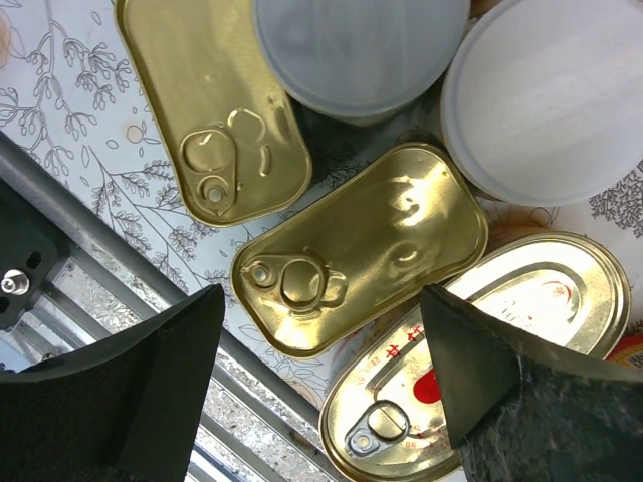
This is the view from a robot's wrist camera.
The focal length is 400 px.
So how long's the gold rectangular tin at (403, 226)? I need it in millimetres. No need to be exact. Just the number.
100
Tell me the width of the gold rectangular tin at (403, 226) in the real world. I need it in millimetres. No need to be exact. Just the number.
52
